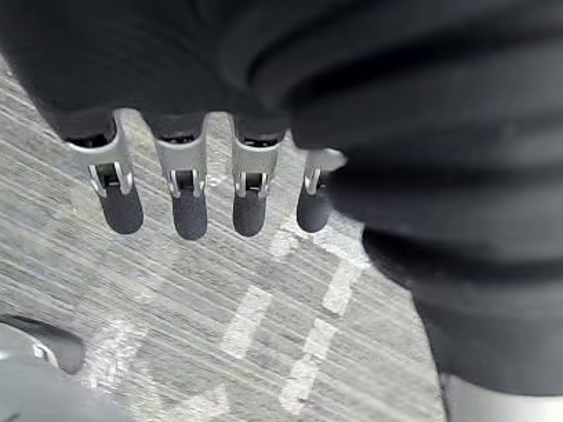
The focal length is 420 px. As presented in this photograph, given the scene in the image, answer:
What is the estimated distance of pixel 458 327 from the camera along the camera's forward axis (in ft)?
0.202

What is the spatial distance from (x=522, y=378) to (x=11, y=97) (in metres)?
0.693

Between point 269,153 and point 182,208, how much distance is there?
0.047m

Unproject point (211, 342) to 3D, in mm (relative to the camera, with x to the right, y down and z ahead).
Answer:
(-103, 193, 589)

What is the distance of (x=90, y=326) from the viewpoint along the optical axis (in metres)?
0.546

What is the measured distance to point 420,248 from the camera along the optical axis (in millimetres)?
62

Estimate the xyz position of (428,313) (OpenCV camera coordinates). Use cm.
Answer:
(2.3, 1.6, 6.5)

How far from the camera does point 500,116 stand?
0.048m

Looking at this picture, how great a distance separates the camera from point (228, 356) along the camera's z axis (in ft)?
1.941

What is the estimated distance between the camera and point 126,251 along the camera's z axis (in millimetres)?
584

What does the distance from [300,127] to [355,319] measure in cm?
65.0

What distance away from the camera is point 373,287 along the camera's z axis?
697mm

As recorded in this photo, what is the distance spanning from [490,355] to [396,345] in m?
0.677

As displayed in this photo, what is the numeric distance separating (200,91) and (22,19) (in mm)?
30

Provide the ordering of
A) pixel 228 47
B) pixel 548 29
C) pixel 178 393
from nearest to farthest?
pixel 548 29 → pixel 228 47 → pixel 178 393

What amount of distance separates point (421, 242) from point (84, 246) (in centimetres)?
58.9

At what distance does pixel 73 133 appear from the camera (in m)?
0.113

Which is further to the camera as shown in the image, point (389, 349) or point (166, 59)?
point (389, 349)

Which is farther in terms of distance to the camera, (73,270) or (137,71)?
(73,270)

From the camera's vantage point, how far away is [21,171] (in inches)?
22.39

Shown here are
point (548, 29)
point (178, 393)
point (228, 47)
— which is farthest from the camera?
point (178, 393)

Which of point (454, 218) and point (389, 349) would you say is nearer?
point (454, 218)

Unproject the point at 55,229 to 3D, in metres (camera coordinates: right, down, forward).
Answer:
(-0.310, 0.026, 0.564)
